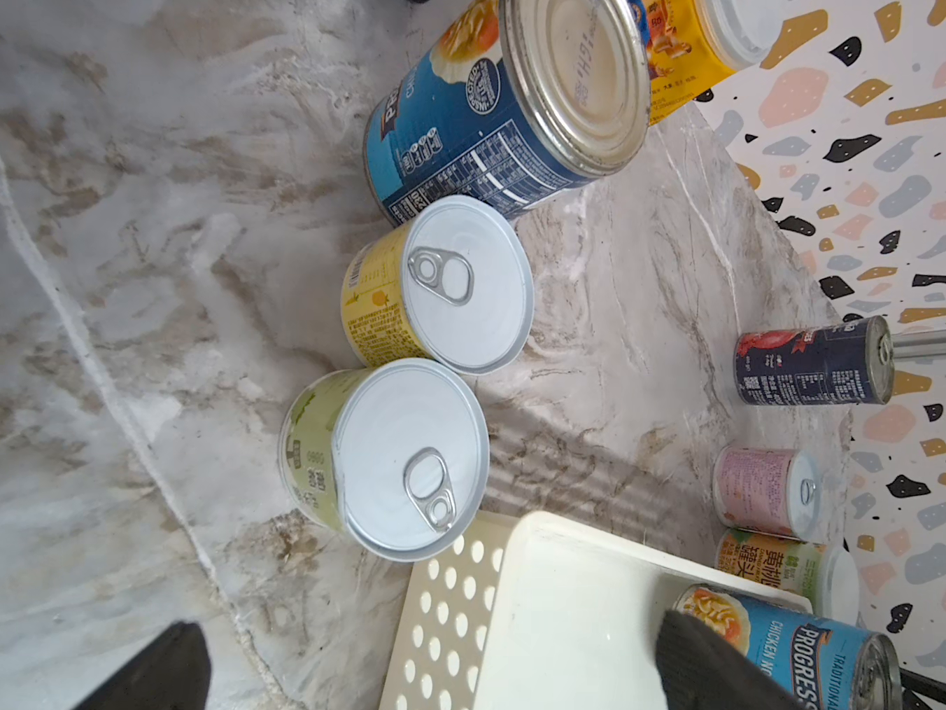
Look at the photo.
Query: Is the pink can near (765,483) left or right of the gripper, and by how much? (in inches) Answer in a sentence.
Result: The side-to-side move that centers the gripper on the pink can near (765,483) is 11.5 inches to the right.
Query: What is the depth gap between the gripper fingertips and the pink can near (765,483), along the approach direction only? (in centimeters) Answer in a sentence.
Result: Counting only the direction the gripper points, the pink can near (765,483) is ahead of the jaw tips by 26.8 centimeters.
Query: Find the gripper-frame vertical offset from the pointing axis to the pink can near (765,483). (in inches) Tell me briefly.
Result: Move 7.0 inches down.
